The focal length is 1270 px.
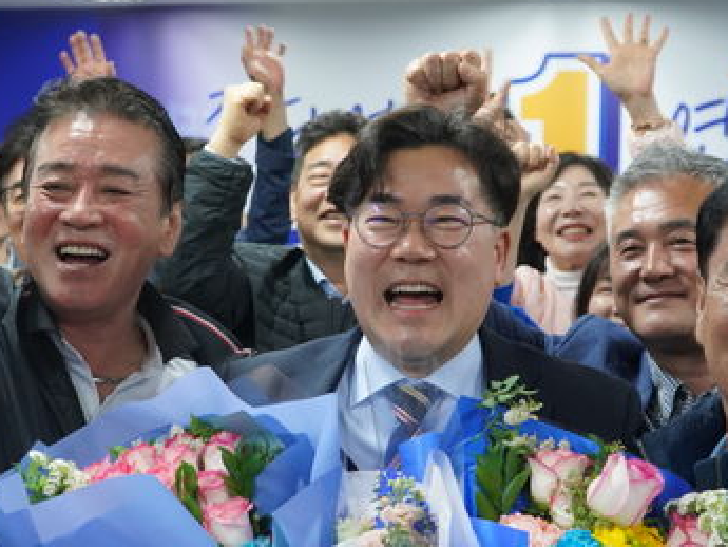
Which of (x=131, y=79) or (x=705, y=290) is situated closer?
(x=705, y=290)

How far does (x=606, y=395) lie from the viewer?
185cm

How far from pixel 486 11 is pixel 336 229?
21.0 ft

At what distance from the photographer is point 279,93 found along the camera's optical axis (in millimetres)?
3677

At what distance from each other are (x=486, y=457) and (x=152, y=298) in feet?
2.61

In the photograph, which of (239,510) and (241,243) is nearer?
(239,510)

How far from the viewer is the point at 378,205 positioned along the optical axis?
72.6 inches

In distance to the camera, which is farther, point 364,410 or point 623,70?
point 623,70

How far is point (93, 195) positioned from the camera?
5.93 ft

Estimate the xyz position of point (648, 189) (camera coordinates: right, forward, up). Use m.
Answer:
(0.50, 2.25, 0.15)

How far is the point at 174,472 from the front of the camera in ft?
4.34

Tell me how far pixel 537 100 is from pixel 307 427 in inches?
306

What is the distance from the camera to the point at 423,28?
9234 millimetres

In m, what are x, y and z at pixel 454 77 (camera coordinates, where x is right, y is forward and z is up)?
(0.17, 2.41, 0.37)

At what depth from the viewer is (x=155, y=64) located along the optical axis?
9.71 meters

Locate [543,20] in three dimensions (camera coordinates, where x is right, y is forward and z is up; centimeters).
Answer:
(126, 894, 179)

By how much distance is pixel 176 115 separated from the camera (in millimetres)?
9842

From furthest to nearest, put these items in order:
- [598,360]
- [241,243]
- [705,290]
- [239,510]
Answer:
[241,243] > [598,360] > [705,290] > [239,510]

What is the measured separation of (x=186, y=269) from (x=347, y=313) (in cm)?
37

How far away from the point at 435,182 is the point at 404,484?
0.66 meters

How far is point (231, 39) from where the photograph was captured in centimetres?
955

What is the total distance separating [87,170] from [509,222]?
2.13 ft

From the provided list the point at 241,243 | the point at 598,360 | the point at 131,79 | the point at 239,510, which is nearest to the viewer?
the point at 239,510
